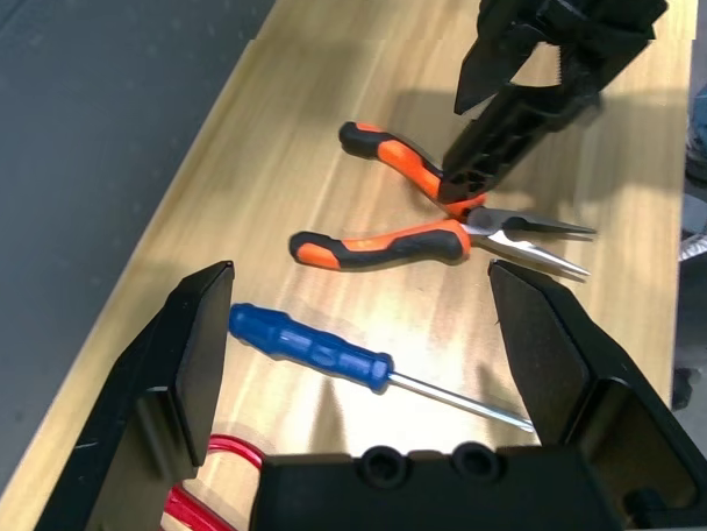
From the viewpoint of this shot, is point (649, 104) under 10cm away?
No
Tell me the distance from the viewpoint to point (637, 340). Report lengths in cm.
25cm
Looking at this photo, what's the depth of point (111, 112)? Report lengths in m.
0.25m
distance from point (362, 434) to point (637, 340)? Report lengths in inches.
6in
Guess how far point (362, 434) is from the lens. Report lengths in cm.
24cm
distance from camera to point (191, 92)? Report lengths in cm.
32cm
